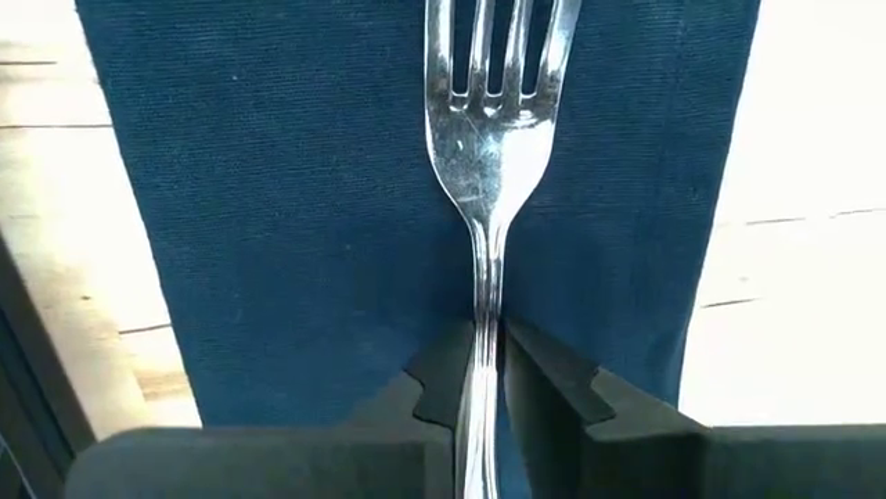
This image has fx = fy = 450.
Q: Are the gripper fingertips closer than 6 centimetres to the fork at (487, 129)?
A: yes
